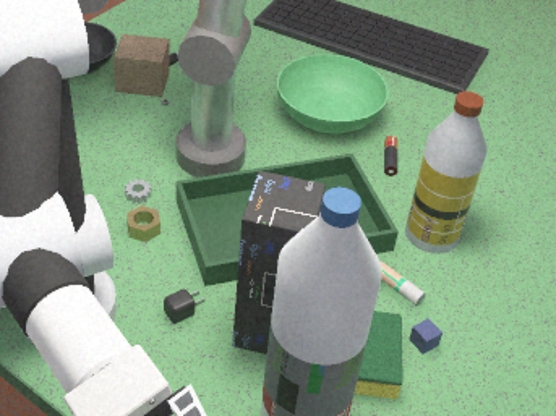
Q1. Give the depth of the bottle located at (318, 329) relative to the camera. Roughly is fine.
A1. The distance between the lens and the bottle located at (318, 329) is 29 inches.

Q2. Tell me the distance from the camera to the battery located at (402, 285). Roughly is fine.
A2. The distance from the camera to the battery located at (402, 285) is 41 inches.

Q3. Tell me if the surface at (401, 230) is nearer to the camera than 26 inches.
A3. No

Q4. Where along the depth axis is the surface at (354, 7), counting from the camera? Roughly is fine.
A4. The surface at (354, 7) is at a depth of 57 inches.

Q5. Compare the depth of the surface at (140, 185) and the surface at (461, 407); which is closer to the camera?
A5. Out of the surface at (140, 185) and the surface at (461, 407), closest to the camera is the surface at (461, 407).

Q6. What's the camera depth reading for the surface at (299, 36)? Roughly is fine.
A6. Seen from the camera, the surface at (299, 36) lies at a depth of 55 inches.

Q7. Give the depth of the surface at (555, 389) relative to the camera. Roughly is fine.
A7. Along the camera's viewing axis, the surface at (555, 389) is 38 inches out.

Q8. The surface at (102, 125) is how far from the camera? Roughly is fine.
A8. The depth of the surface at (102, 125) is 48 inches.

